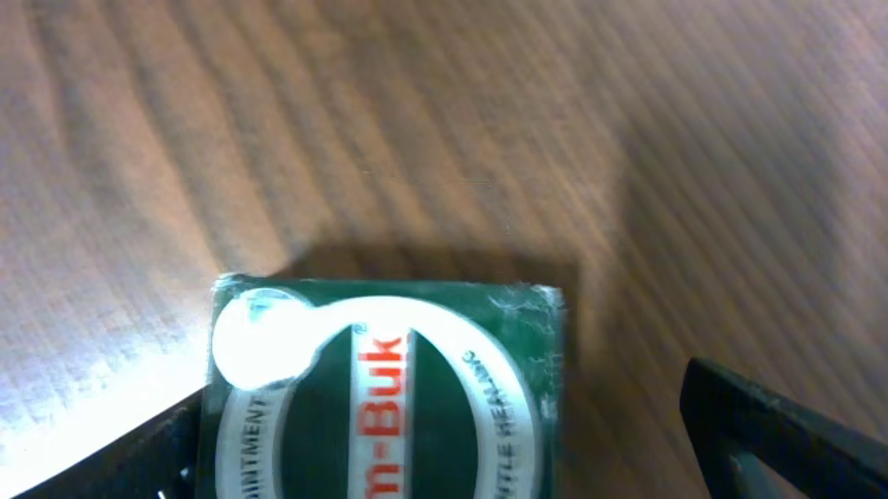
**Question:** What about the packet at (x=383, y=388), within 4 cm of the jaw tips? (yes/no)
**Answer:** yes

